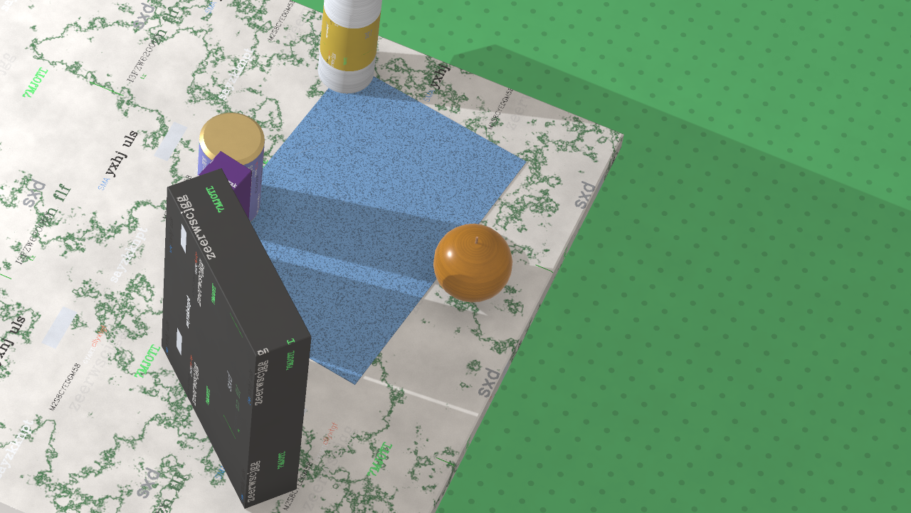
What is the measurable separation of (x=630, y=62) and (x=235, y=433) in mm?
1659

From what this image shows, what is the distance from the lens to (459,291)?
3785 mm

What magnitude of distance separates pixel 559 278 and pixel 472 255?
116.6 centimetres

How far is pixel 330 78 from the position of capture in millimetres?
3945

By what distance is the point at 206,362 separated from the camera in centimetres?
361.6

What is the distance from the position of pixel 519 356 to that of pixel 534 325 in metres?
0.053

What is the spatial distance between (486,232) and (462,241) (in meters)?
0.028

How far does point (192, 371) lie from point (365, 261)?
25.7cm

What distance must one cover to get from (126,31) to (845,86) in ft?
4.811

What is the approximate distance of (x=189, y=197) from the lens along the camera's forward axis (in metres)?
3.525

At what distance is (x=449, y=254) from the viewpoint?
377.9 centimetres

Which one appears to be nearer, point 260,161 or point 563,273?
point 260,161

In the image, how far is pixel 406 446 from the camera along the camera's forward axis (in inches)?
146.78

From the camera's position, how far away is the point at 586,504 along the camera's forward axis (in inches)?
186.84

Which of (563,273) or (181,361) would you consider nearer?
(181,361)

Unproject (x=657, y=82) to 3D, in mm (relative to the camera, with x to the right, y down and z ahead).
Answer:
(278, -239, 5122)

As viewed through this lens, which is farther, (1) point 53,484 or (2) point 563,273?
(2) point 563,273

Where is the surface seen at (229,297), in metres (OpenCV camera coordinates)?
(-0.210, 0.038, 3.467)

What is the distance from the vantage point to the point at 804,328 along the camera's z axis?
193.76 inches

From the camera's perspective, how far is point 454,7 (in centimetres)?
516.4

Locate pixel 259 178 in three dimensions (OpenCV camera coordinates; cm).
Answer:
(-20.0, -8.0, 380.4)
